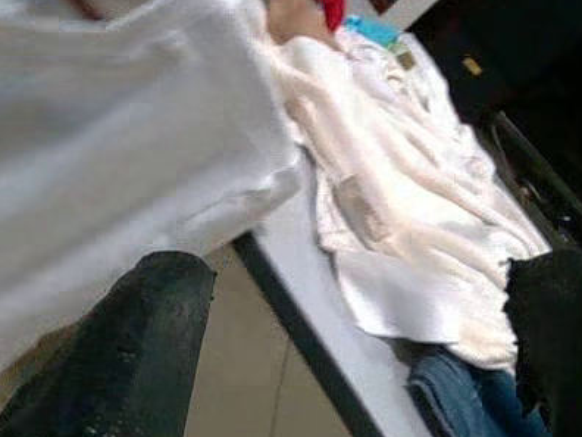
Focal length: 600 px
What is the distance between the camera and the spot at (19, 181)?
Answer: Maybe 24.3 centimetres.
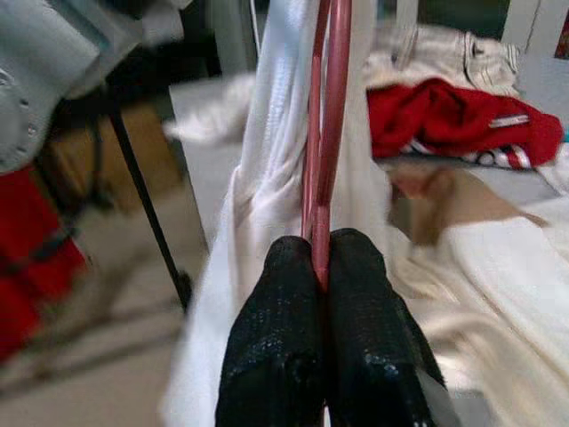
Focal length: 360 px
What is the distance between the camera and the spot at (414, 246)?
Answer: Maybe 27.1 centimetres.
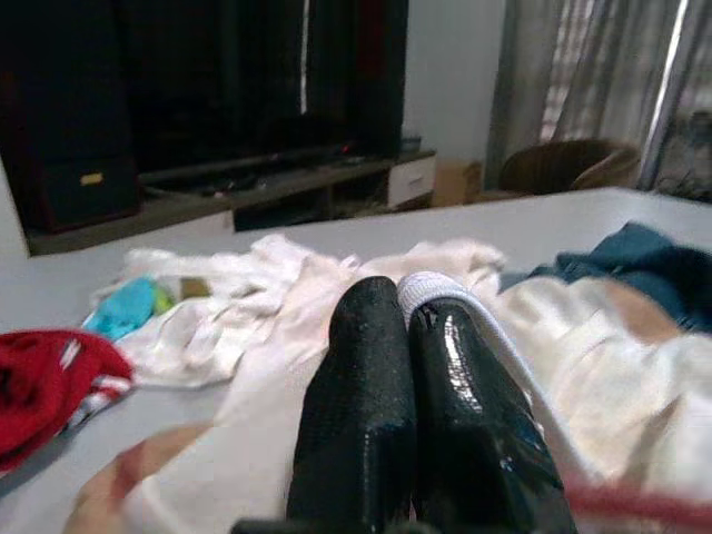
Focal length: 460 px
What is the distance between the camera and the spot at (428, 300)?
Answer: Maybe 8.4 centimetres.
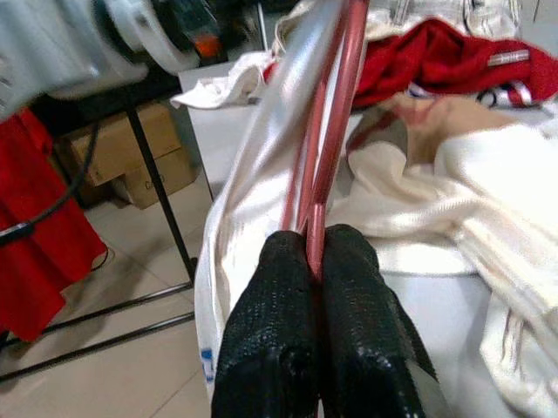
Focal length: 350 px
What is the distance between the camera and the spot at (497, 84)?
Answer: Maybe 35.1 centimetres.
